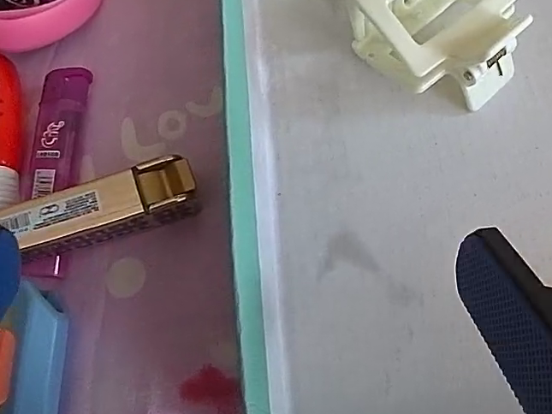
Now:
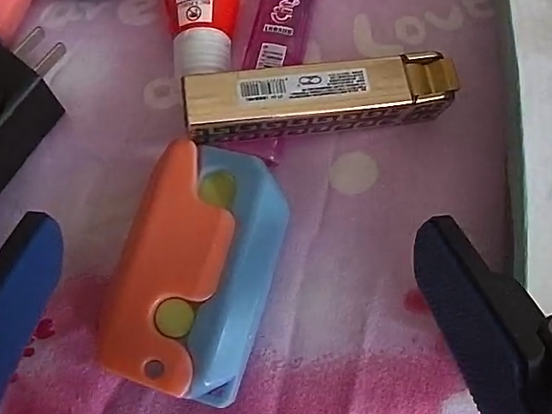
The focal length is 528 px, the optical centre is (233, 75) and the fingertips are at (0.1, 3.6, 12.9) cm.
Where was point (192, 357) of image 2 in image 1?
out of view
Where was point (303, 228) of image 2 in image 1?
[89, 332]
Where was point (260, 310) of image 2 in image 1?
[54, 408]
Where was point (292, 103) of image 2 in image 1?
[38, 233]
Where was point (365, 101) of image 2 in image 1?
[100, 219]
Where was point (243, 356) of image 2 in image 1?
out of view
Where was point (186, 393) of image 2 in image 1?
out of view
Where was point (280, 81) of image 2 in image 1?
[25, 215]
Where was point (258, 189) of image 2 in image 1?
[29, 307]
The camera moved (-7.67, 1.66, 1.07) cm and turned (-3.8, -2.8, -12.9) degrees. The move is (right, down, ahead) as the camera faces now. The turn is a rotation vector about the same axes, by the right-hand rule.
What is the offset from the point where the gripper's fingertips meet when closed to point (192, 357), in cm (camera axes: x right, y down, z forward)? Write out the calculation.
In image 1: out of view, so can't triangulate
Estimated depth ≈ 11.7 cm
Right of the camera ≈ -1.0 cm
Down from the camera ≈ 7.0 cm
Offset = (right, down, depth) - fingertips = (-1.0, 7.0, 11.7) - (0.1, 3.6, 12.9) = (-1.1, 3.4, -1.2) cm
Between the fingers? no
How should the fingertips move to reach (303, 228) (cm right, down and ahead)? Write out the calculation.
In image 1: (89, 332)
Lens distortion: too large to triangulate
Estimated depth ≈ 14.8 cm
Right of the camera = (x - centre x) * depth / focal length = (303 - 233) * 14.8 / 528 = 2.0 cm
Down from the camera = (y - centre y) * depth / focal length = (228 - 75) * 14.8 / 528 = 4.3 cm
Offset = (right, down, depth) - fingertips = (2.0, 4.3, 14.8) - (0.1, 3.6, 12.9) = (1.9, 0.7, 1.9) cm
Between the fingers? no
